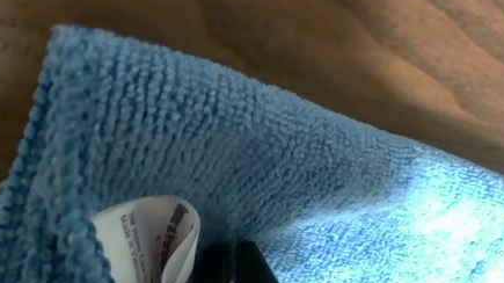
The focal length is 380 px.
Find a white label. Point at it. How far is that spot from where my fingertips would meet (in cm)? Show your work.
Where the fingertips would meet: at (221, 259), depth ≈ 9.5 cm
White label: at (158, 247), depth ≈ 7.5 cm
Ahead = object depth − fingertip depth = 7.5 − 9.5 = -2.0 cm
Right of the fingertips ≈ -1.2 cm
Down from the fingertips ≈ -1.0 cm
Distance = √(ahead² + right² + down²) = √((-2.0)² + (-1.2)² + (-1.0)²) = 2.5 cm
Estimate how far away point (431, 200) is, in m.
0.114
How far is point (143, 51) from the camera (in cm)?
6.8
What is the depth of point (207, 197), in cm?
8.2
